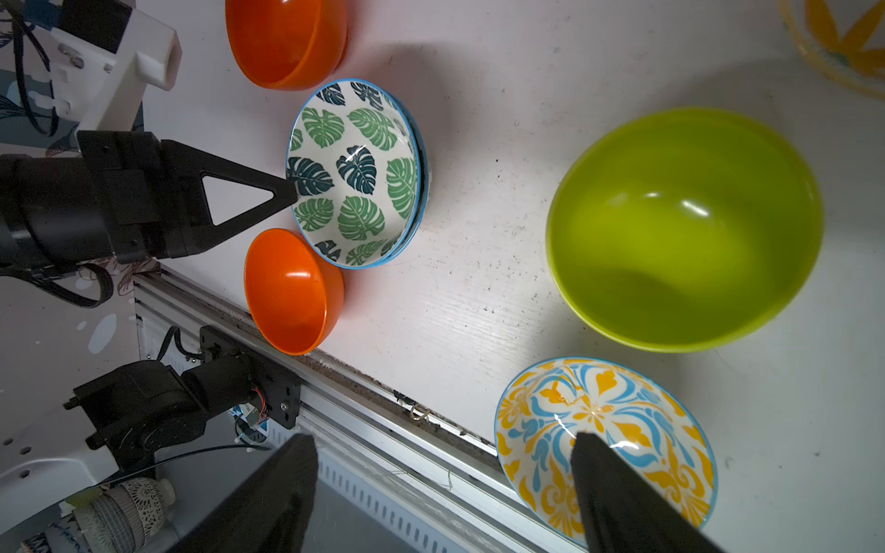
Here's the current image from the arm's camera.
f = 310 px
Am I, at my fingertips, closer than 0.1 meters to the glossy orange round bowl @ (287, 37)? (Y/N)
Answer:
N
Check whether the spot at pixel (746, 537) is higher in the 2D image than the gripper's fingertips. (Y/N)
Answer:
N
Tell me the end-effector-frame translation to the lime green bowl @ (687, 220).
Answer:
Right 0.143 meters, then up 0.033 meters, then forward 0.116 meters
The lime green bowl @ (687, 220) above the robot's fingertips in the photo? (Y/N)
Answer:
Y
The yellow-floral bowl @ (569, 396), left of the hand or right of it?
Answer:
Right
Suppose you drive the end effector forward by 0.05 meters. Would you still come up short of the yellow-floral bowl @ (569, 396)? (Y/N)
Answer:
Y
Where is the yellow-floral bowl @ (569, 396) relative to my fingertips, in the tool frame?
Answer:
Right 0.094 meters, then down 0.094 meters, then forward 0.109 meters
